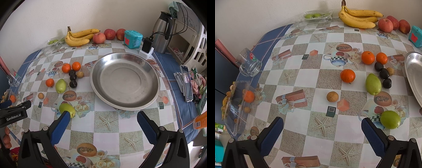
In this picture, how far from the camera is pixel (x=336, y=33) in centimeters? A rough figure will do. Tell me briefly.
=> The distance between the lens and pixel (x=336, y=33) is 34 cm.
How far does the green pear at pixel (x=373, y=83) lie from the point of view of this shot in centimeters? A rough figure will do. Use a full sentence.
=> The green pear at pixel (x=373, y=83) sits 18 cm from the camera.
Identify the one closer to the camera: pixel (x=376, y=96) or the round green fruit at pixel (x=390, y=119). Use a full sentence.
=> Comparing pixel (x=376, y=96) and the round green fruit at pixel (x=390, y=119), the smaller distance from the camera belongs to the round green fruit at pixel (x=390, y=119).
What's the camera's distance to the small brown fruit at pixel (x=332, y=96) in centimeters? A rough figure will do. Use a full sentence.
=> The small brown fruit at pixel (x=332, y=96) has a depth from the camera of 20 cm.
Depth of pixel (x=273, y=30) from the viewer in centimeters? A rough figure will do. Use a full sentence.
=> Judging by eye, pixel (x=273, y=30) is 55 cm from the camera.
